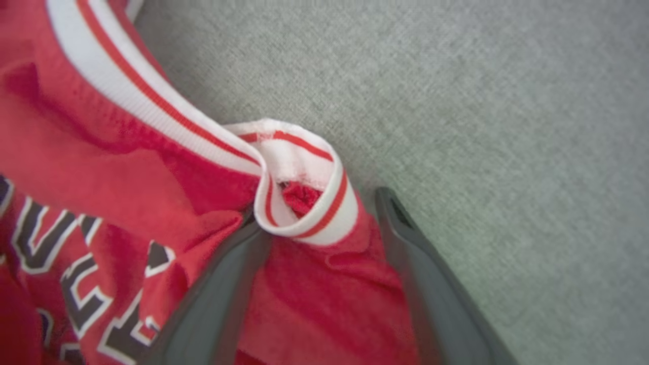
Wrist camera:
Operator: How far away does the point at 343,55 sit from the point where this was shot?
Robot: 8.9cm
Operator: Tell me how far into the scene the point at 506,58 sits, measured from the camera.
Robot: 9.1cm
Operator: Depth of the point at 503,85 from the viewer?
Robot: 9.1cm
Operator: Give the depth of the point at 381,165 relative to the camera.
Robot: 9.2cm
Operator: Estimate depth: the point at 545,345.
Robot: 9.9cm
Operator: Guess how far the point at 186,53 is from the lens.
Robot: 8.8cm
